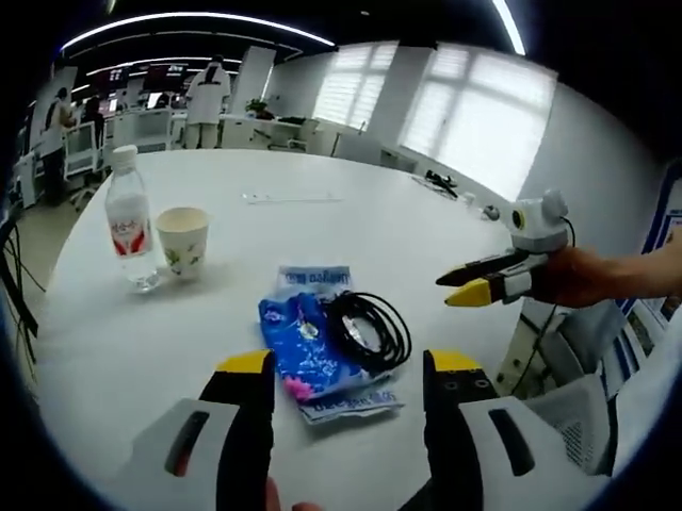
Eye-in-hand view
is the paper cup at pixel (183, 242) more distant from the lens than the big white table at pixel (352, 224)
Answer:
no
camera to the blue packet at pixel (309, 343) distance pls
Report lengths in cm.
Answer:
22.1
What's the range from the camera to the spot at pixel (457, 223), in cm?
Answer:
91.5
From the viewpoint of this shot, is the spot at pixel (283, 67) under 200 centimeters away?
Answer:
no
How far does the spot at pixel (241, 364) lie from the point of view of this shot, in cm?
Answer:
8.7
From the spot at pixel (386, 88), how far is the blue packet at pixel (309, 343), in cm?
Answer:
366.6
